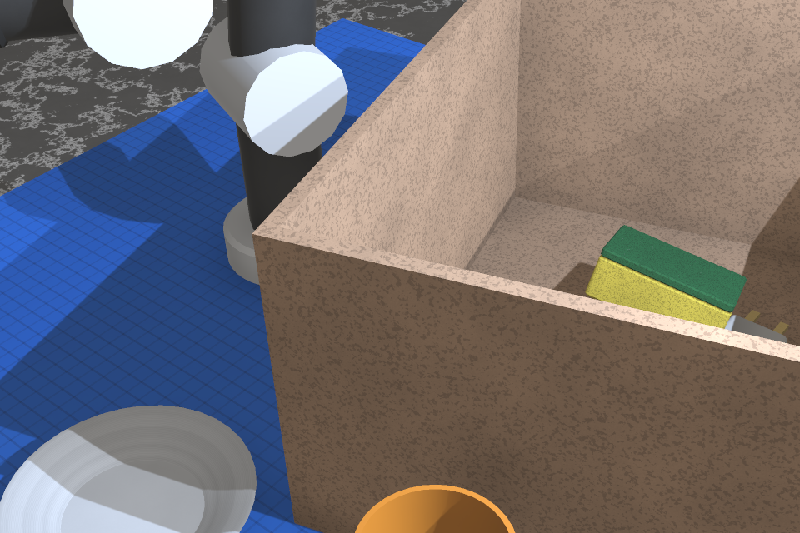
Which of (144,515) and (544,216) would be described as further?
(544,216)

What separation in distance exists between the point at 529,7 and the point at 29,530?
51.8 centimetres

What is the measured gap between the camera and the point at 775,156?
83.4 cm

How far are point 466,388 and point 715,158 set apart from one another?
1.318 ft

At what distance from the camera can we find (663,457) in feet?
1.71

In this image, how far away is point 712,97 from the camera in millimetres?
828

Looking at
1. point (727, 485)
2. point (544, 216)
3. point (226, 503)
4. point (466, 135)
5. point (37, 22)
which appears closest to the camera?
point (727, 485)

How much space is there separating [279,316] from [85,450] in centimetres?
22.4

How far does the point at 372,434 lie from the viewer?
0.60 metres

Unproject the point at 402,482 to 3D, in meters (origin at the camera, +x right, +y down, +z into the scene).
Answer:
(0.001, 0.121, 0.612)

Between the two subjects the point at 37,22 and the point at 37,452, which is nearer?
the point at 37,22

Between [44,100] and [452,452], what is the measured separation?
212.3 centimetres

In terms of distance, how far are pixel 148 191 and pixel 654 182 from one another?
17.54 inches

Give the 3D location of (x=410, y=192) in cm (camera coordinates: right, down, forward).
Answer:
(0.7, -4.8, 71.3)

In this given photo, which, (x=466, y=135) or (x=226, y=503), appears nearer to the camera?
(x=226, y=503)

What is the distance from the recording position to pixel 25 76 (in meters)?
2.58

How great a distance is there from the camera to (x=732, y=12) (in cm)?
78.5

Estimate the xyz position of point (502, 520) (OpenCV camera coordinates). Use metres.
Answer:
(0.049, 0.123, 0.530)

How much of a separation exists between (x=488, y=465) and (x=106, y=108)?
6.681 ft

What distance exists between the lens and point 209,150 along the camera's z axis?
41.16 inches

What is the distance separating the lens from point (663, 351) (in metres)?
0.48

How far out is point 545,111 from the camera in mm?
894

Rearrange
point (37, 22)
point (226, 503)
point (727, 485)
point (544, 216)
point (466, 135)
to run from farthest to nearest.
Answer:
point (544, 216) > point (466, 135) > point (226, 503) > point (37, 22) > point (727, 485)
